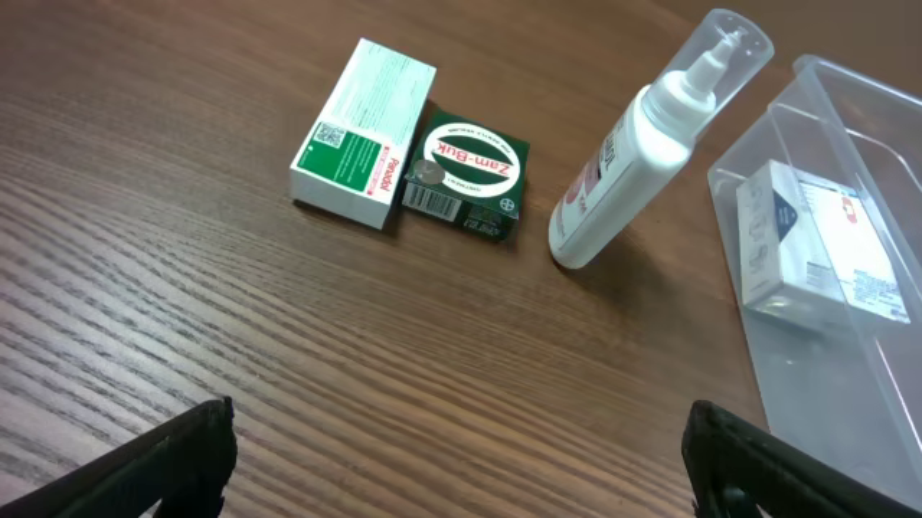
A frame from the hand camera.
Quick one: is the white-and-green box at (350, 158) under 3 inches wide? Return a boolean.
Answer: True
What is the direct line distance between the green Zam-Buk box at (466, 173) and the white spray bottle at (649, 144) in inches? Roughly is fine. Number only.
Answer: 4
